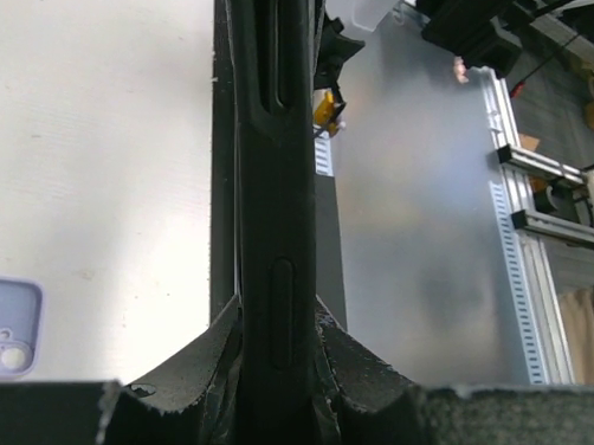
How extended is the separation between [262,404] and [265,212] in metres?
0.032

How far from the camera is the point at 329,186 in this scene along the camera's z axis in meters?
0.576

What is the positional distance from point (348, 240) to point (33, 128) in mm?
351

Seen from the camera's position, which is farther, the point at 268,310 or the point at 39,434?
the point at 268,310

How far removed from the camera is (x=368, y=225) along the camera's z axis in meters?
0.591

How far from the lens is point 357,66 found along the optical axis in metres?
0.697

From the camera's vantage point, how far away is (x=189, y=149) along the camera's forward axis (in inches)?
19.25

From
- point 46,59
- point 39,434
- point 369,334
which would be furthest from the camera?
point 369,334

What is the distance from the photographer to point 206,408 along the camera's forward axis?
6.1cm

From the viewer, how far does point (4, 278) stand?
1.133 ft

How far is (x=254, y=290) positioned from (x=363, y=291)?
19.12 inches

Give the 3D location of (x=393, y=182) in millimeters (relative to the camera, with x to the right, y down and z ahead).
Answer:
(132, -54, 646)

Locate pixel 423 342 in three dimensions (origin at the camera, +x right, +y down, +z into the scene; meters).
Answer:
(0.156, 0.149, 0.572)

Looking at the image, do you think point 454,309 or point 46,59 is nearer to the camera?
point 46,59

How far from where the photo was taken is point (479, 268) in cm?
68.6

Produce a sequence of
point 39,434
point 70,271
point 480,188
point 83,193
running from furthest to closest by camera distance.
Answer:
point 480,188, point 83,193, point 70,271, point 39,434

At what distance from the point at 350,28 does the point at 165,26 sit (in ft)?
0.705

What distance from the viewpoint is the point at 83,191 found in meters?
0.410

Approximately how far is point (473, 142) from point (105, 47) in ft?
1.935

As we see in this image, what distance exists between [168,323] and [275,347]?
0.357 metres

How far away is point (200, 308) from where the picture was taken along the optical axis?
431mm

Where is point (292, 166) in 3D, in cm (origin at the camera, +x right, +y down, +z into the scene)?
(-0.1, -0.9, 7.6)

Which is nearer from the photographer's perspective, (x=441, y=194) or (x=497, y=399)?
(x=497, y=399)
